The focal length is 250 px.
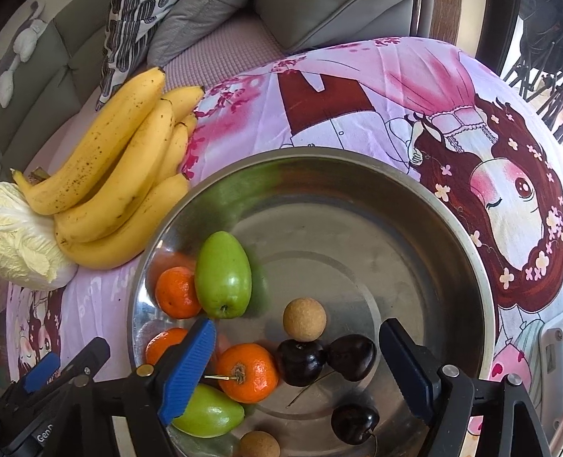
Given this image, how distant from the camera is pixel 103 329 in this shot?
0.620ft

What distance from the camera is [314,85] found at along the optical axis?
23.0 centimetres

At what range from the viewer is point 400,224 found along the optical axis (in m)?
0.141

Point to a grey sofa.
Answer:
[62,62]

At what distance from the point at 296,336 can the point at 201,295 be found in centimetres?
6.2

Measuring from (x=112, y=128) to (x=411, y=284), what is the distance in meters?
0.243

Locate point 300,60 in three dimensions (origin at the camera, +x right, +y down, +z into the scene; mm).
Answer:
(21, -217, 261)

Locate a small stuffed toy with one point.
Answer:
(19, 50)

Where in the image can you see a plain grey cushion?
[343, 2]

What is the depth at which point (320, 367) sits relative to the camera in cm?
12.0

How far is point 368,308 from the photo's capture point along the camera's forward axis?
140mm

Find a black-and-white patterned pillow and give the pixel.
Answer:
(130, 22)

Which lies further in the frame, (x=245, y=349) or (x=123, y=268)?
(x=123, y=268)

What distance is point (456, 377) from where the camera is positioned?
5.5cm

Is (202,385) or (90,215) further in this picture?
(90,215)

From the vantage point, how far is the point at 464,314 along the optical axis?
10.3 cm

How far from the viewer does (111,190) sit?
168 millimetres

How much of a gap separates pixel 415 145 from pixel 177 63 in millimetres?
418

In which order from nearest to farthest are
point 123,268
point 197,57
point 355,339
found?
point 355,339, point 123,268, point 197,57

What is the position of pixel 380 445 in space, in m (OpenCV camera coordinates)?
(0.060, 0.134, 0.099)

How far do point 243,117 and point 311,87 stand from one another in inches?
3.07
